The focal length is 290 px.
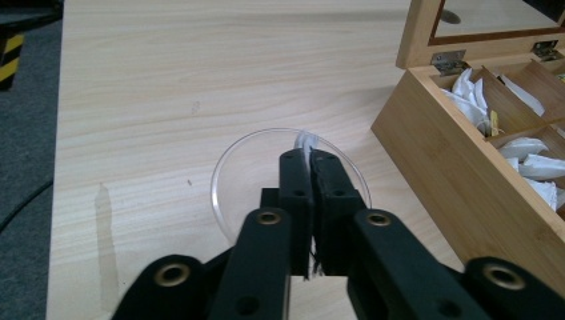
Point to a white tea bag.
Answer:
[304,140]

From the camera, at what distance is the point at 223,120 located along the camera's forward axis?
26.9 cm

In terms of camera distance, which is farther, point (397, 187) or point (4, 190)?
point (4, 190)

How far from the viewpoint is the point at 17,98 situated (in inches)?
40.49

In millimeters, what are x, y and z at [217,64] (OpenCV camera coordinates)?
(-71, -104, 315)

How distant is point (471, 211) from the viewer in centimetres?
20.8

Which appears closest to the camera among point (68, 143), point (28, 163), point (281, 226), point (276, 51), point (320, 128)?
point (281, 226)

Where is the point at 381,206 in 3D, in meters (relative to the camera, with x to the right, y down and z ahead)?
(0.083, 0.038, 0.243)

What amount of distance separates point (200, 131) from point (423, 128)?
0.620 feet

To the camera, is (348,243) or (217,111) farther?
(217,111)

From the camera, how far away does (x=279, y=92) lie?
0.305m

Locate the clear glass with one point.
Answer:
[229,168]

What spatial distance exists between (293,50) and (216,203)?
0.225 meters

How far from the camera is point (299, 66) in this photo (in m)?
0.337

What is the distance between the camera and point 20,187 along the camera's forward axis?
845mm

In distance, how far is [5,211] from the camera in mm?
802

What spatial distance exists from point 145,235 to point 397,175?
8.44 inches

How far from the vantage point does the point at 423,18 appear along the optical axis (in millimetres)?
219

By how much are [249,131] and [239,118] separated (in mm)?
19
